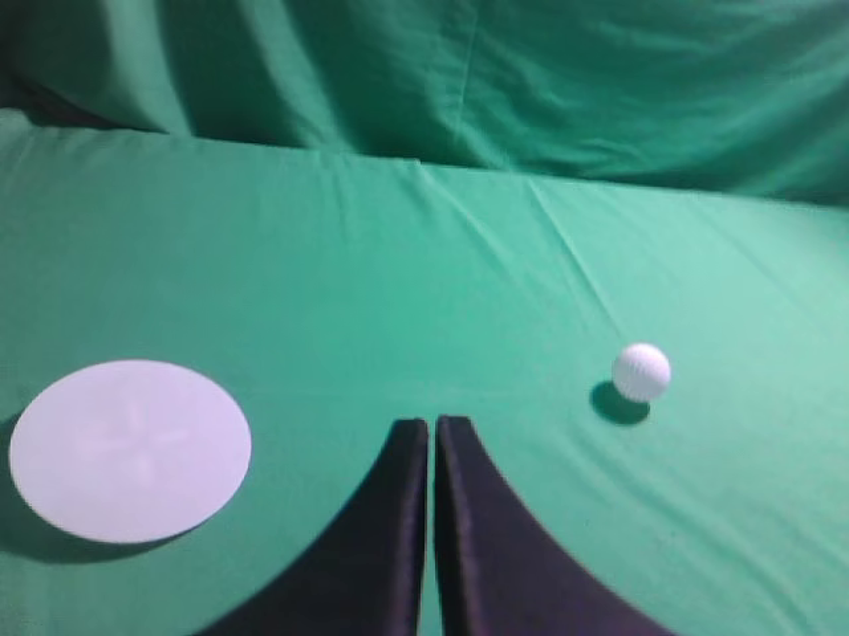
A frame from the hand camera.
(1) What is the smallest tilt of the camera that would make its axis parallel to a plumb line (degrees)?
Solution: 53°.
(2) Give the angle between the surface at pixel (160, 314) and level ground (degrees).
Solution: 0°.
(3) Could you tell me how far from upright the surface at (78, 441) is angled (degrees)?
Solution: 81°.
